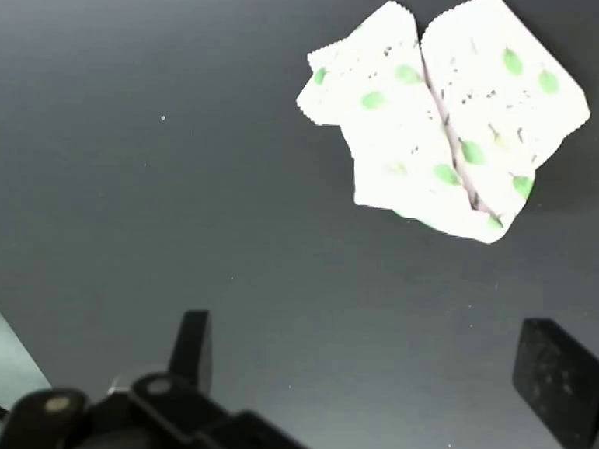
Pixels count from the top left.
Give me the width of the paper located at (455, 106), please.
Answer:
around 14.9 cm
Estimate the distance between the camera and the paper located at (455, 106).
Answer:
around 34.0 cm
